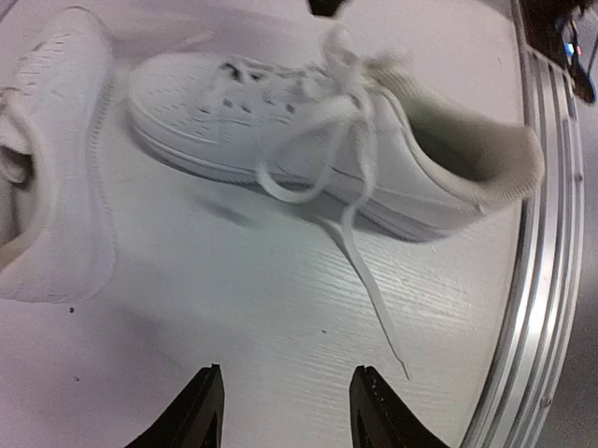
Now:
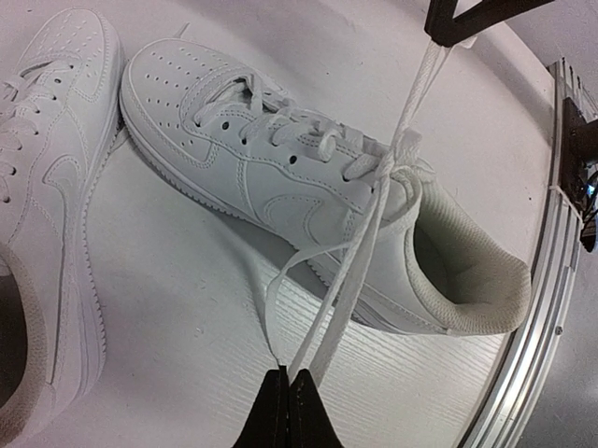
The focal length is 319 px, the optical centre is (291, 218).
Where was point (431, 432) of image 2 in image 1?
[462, 298]
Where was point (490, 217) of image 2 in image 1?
[456, 80]
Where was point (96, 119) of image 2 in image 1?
[90, 68]
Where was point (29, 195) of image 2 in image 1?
[42, 97]
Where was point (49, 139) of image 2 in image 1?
[55, 72]
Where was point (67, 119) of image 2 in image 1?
[67, 63]
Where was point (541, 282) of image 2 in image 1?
[538, 133]
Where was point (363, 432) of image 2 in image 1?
[380, 298]
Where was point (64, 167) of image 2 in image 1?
[68, 90]
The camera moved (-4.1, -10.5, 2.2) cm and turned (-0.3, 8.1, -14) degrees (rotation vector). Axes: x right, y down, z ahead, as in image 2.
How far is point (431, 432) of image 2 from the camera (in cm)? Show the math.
In image 1: (462, 298)
Lens distortion: too large to triangulate
Depth by eye ≈ 23.0 cm
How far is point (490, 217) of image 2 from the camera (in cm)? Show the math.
In image 1: (456, 80)
Lens distortion: too large to triangulate
Depth by eye ≈ 28.3 cm
